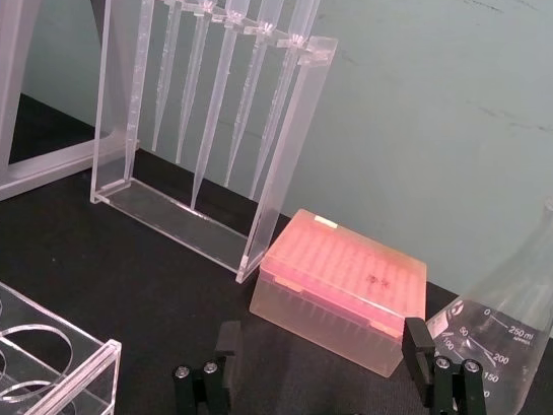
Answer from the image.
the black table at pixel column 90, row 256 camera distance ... 0.295 m
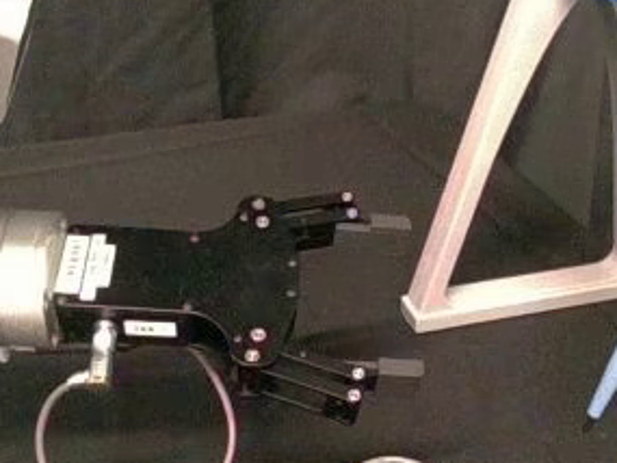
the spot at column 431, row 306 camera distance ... 0.505 m
